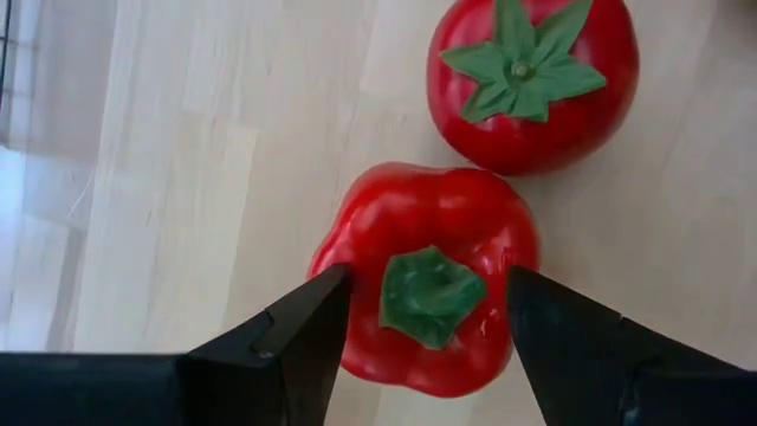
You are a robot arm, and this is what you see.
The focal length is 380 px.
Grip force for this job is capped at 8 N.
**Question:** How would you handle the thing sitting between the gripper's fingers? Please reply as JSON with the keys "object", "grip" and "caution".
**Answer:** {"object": "red pepper", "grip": "close the fingers gently on opposite sides", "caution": "its surface is shiny and may be slippery, so avoid squeezing hard or bumping its neighbour"}

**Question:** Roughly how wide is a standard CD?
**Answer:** About 12 cm

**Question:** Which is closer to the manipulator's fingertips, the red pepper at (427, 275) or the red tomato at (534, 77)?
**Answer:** the red pepper

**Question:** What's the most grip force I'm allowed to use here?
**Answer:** 8 N

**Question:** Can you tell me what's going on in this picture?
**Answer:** A black two-fingered gripper is positioned around a shiny red pepper, with a red tomato topped by green leaves just beside it on a pale surface.

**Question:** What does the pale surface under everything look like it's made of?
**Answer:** Light-coloured wood

